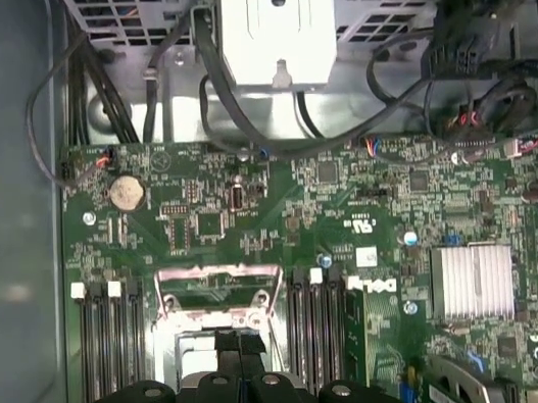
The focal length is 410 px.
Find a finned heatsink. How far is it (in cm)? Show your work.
Pixel: (472, 278)
Endpoints: (434, 284), (511, 280)
Apparent size = √((511 − 434)² + (284 − 280)²) = 77 px
Actual size ≈ 4.8 cm
Distance = focal length × actual size / apparent size = 410 × 4.8 / 77 = 25.6 cm
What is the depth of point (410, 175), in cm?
25.5
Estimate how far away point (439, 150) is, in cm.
25.6
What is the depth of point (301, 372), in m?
0.25
